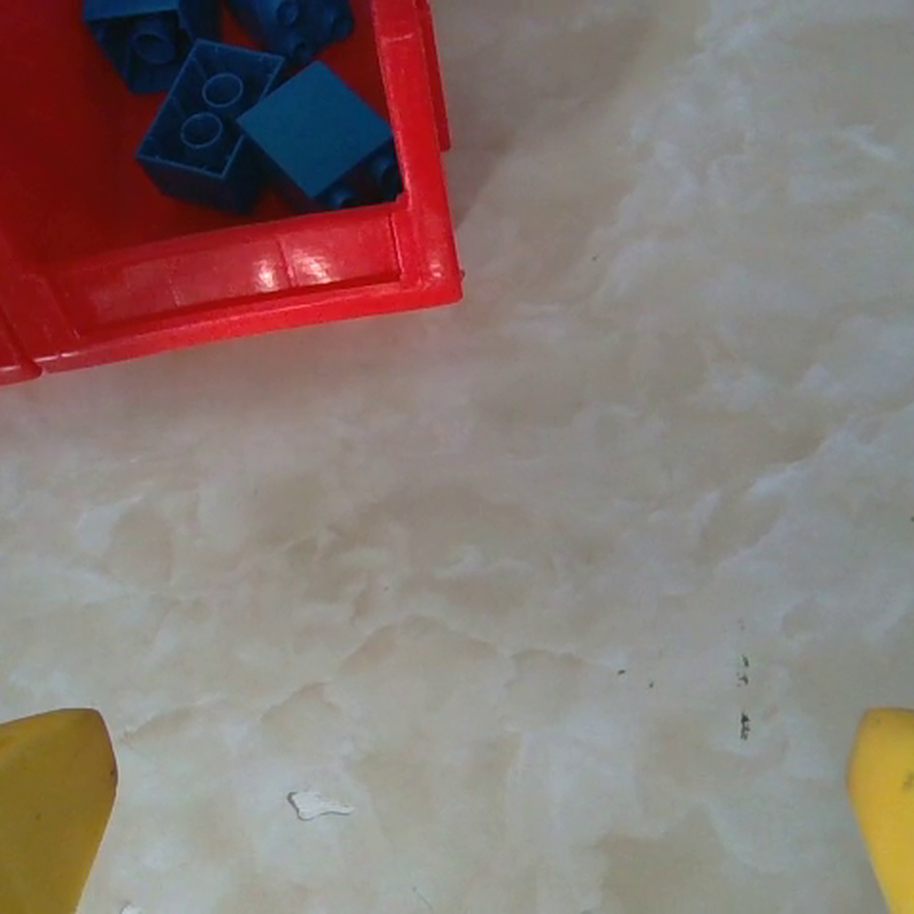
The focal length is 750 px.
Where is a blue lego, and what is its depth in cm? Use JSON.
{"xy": [197, 153], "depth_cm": 23.0}
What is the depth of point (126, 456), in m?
0.228
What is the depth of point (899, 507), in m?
0.204
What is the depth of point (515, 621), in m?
0.204
